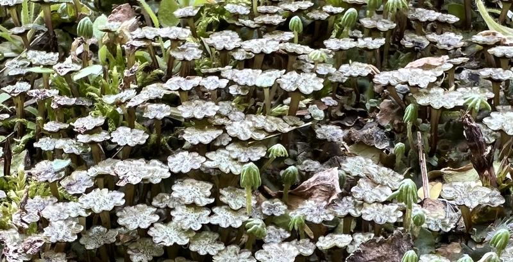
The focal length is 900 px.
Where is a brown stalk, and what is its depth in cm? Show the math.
Pixel: (479, 152)
Endpoints: (465, 113), (493, 187)
Size in the image = √((493 − 465)² + (187 − 113)²) = 79 px
Physical size ≈ 1.5 cm
Depth = focal length × physical size / size in the image = 900 × 1.5 / 79 = 17.1 cm
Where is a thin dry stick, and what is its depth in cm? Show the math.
Pixel: (422, 166)
Endpoints: (418, 131), (427, 198)
Size in the image = √((427 − 418)² + (198 − 131)²) = 68 px
Physical size ≈ 1.4 cm
Depth = focal length × physical size / size in the image = 900 × 1.4 / 68 = 18.5 cm
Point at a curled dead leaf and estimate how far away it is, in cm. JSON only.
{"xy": [320, 187], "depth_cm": 17.9}
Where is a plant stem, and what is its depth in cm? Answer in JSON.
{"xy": [434, 128], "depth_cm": 19.2}
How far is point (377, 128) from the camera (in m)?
0.199
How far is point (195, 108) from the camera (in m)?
0.184
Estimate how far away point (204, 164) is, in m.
0.174
